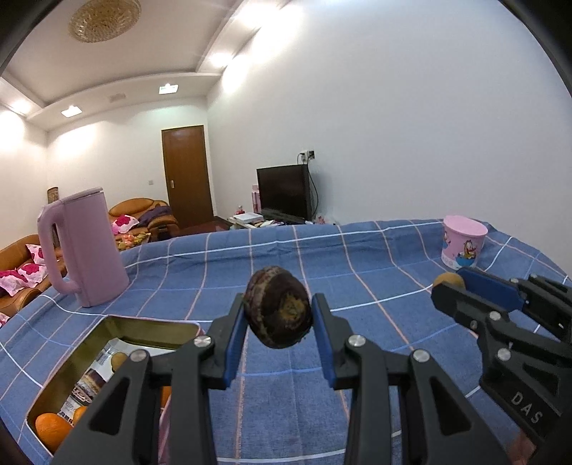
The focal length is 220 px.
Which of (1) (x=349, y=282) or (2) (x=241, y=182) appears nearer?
(1) (x=349, y=282)

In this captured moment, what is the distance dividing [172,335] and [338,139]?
1533 mm

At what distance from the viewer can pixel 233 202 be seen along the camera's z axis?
11.338ft

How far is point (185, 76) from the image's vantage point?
2.53m

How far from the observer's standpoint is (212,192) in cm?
430.9

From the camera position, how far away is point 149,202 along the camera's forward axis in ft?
10.99

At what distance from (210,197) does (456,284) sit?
459.7 cm

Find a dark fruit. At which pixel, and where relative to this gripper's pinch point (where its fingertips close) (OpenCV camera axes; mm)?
(277, 311), offset (-1, -3, -30)

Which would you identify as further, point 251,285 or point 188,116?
point 188,116

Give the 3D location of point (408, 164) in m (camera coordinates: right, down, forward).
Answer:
(0.704, -0.440, 0.986)

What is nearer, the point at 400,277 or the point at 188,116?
the point at 400,277

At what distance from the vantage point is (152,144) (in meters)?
3.36

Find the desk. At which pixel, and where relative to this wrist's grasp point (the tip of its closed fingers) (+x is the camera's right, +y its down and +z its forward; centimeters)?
[357,257], offset (14.7, -1.0, 26.4)

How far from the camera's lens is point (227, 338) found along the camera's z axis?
81mm

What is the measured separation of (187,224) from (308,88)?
3549 mm

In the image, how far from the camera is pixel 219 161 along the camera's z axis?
3.63 metres

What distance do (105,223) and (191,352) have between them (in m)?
0.41

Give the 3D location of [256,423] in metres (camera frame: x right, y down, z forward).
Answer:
(-0.019, 0.146, 0.133)

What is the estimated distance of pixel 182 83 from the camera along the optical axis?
9.138 ft
